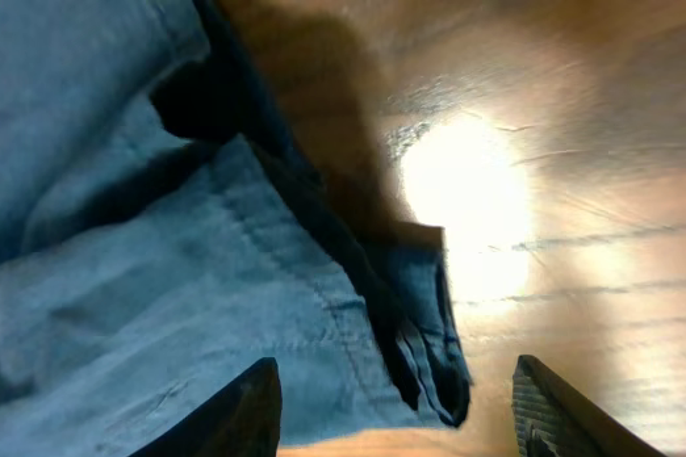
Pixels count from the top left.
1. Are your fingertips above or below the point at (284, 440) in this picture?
In the picture, the fingertips are above the point at (284, 440).
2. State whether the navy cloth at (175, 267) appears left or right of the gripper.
Left, no doubt.
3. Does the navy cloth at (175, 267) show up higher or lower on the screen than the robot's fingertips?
In the image, the navy cloth at (175, 267) appears higher than the robot's fingertips.
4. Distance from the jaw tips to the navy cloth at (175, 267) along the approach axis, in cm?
It's 3.7 centimetres.
